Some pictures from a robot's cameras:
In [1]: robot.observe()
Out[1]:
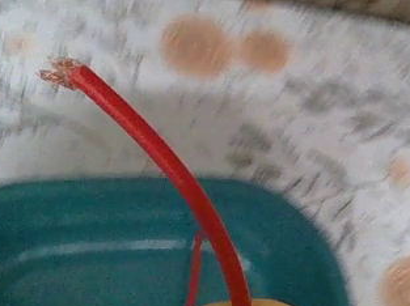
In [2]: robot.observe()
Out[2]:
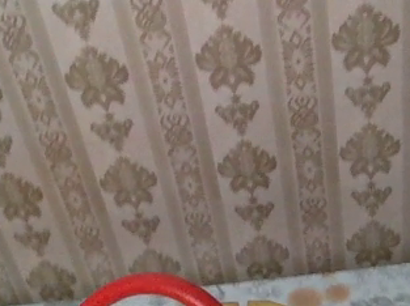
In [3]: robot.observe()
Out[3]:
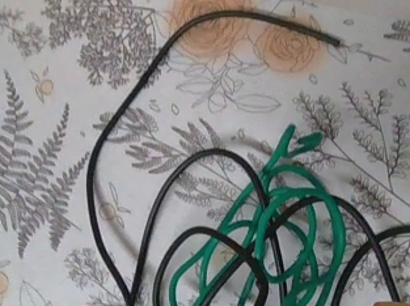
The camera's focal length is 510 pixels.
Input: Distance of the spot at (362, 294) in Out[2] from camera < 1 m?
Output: Yep
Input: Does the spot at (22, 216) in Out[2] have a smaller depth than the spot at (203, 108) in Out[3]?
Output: Nope
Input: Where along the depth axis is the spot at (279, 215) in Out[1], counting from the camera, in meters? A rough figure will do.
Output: 0.20 m
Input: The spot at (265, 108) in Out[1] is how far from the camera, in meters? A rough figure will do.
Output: 0.29 m
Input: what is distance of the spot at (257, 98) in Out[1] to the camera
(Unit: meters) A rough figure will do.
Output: 0.29 m
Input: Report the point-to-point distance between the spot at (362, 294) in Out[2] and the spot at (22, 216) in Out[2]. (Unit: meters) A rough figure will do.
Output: 0.42 m
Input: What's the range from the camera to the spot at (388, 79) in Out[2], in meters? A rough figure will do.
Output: 0.53 m
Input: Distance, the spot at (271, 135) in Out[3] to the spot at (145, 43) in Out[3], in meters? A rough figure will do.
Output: 0.08 m
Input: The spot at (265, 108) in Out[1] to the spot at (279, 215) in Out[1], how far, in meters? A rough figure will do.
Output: 0.10 m
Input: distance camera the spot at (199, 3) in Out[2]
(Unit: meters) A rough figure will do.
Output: 0.50 m
